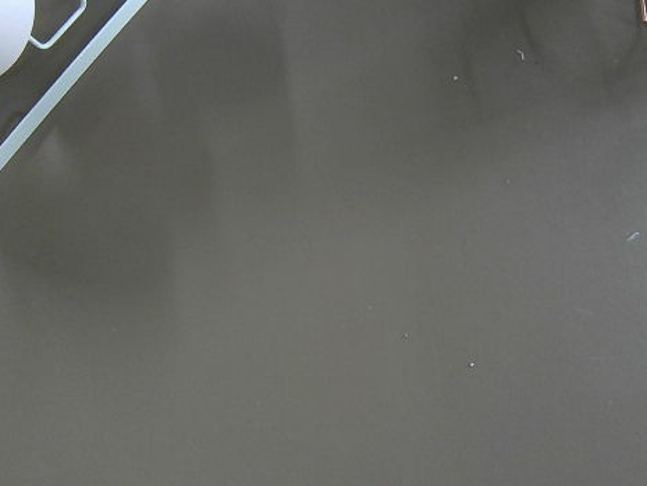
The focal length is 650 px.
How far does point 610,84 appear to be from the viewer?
412 mm

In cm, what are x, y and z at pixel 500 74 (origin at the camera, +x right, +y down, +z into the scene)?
(11.5, -10.9, 41.8)

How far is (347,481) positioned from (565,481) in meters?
0.123

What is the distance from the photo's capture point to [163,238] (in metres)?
0.407

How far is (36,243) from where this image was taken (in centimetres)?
41.2

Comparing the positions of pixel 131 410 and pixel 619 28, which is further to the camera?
pixel 619 28

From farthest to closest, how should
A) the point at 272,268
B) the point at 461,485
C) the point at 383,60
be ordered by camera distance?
the point at 383,60, the point at 272,268, the point at 461,485

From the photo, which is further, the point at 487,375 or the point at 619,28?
the point at 619,28

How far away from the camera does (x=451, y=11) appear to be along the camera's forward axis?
43.0 centimetres

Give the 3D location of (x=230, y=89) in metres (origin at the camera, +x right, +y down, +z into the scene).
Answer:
(-0.061, -0.100, 0.427)

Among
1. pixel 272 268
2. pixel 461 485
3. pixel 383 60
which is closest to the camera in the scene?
pixel 461 485

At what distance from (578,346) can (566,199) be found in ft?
0.294

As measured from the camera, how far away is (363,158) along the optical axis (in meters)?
0.411

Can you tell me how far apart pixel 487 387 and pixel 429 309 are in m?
0.056

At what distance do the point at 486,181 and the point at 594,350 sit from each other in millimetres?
120

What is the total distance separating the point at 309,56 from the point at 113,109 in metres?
0.133

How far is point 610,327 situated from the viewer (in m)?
0.378

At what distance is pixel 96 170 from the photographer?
42.0cm

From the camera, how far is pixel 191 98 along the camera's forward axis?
0.428 metres

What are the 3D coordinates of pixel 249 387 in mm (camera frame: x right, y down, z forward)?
(-43, 86, 384)

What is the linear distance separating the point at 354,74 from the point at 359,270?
0.429 feet

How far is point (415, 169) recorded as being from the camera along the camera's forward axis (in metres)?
0.407

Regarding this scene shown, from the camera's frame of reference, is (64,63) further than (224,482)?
Yes
